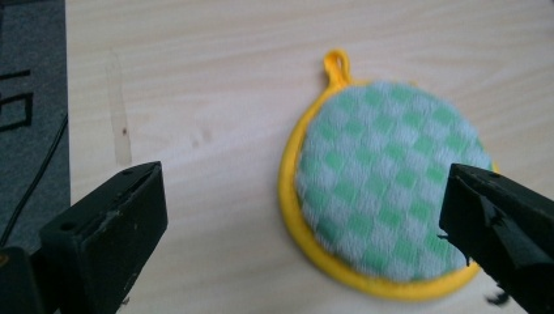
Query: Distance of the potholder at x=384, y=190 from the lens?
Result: 14.4 cm
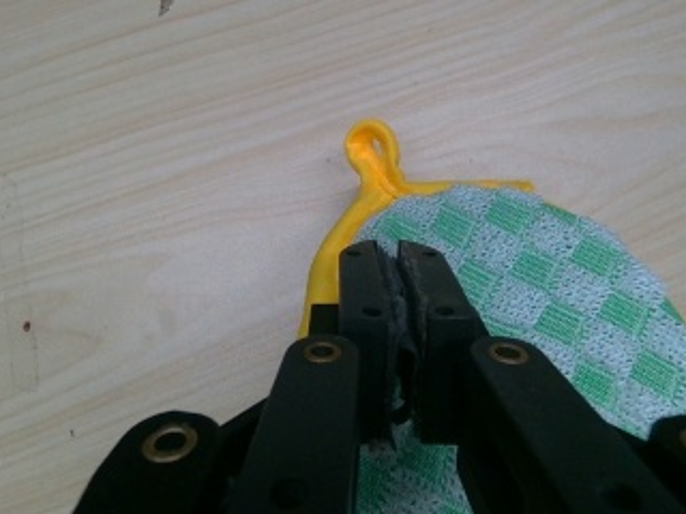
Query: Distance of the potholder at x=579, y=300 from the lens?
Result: 10.0 cm
